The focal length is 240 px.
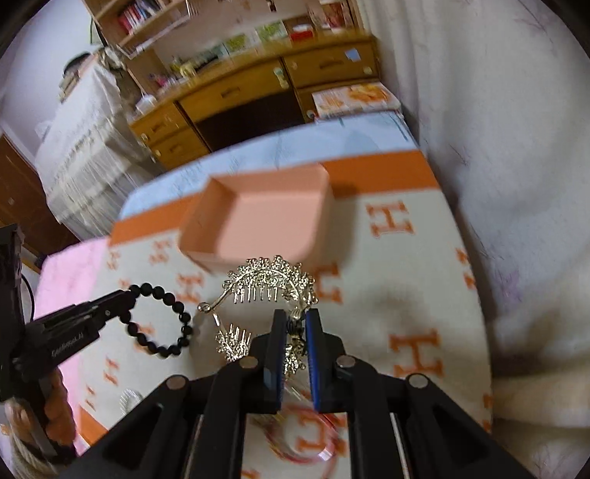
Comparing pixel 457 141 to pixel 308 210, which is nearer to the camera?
pixel 308 210

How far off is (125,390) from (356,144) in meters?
0.52

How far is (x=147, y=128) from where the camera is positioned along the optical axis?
92.3 centimetres

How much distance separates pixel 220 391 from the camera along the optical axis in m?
0.05

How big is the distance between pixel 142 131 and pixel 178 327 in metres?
1.14

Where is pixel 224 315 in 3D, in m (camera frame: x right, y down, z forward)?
(-0.080, 0.085, 0.249)

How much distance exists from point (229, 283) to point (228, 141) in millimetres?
1188

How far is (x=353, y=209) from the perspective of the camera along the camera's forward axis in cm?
27.0

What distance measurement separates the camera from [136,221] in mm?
434

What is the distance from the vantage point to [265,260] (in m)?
0.14

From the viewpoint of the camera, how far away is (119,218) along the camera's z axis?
0.48 metres

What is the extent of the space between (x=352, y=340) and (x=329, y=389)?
148 mm

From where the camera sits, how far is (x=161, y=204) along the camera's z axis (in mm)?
426

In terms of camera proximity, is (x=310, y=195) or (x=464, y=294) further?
(x=310, y=195)

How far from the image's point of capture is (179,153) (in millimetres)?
1081

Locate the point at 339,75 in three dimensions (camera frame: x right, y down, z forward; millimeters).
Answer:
(166, -622, 722)

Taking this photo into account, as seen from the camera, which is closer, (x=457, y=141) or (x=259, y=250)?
(x=259, y=250)

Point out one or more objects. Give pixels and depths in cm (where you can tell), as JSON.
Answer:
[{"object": "black bead bracelet", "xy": [160, 320]}, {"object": "gold hair comb", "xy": [271, 282], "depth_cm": 13.9}]
